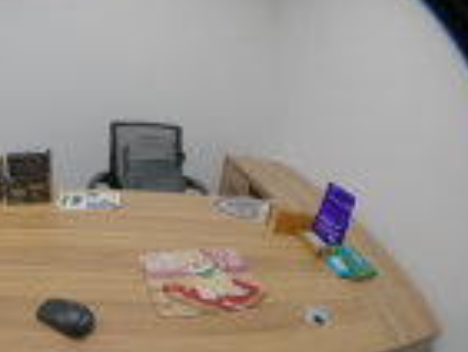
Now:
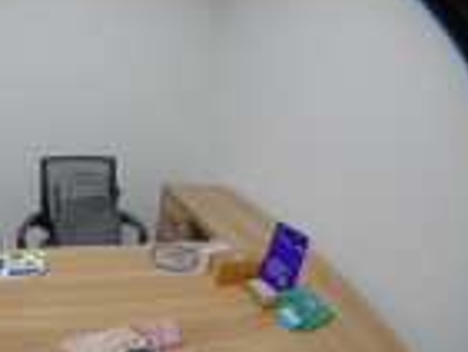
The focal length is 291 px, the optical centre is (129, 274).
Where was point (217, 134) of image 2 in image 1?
[275, 114]
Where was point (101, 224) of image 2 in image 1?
[167, 183]
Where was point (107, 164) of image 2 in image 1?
[174, 131]
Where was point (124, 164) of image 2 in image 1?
[187, 135]
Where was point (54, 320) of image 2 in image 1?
[130, 241]
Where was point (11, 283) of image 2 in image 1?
[89, 213]
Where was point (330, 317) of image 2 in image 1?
[373, 273]
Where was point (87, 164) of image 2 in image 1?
[155, 130]
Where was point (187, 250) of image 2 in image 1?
[248, 204]
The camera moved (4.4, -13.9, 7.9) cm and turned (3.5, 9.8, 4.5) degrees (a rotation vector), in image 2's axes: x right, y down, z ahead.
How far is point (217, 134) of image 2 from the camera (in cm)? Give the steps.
Same point in image 1: (275, 114)
Lens distortion: too large to triangulate
Estimated depth ~ 187.2 cm
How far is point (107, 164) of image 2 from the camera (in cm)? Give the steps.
Same point in image 1: (174, 131)
Lens distortion: too large to triangulate
Estimated depth ~ 153.8 cm
